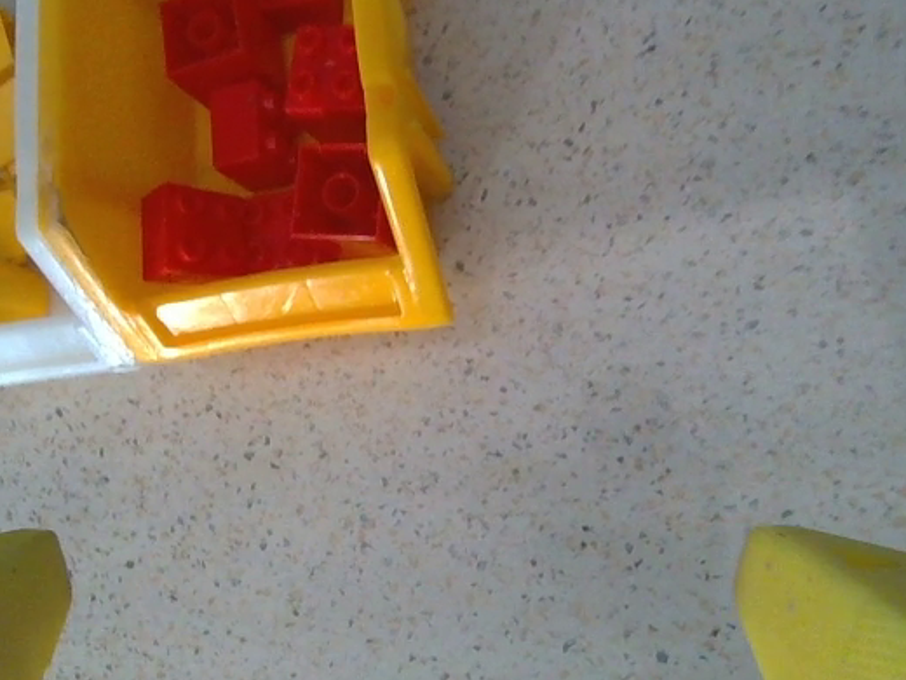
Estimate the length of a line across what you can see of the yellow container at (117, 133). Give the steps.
True span ~ 12.9 cm
Opposite edges: (37, 122), (436, 122)
Apparent span = 436 - 37 = 399 px
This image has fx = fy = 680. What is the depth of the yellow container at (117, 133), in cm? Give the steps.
Distance = focal length * true span / apparent span = 680 * 12.9 / 399 = 22.0 cm
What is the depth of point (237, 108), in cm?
24.8
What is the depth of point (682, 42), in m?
0.237
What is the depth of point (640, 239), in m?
0.233
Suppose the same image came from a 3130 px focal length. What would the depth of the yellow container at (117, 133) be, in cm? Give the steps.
Distance = focal length * true span / apparent span = 3130 * 12.9 / 399 = 101.2 cm
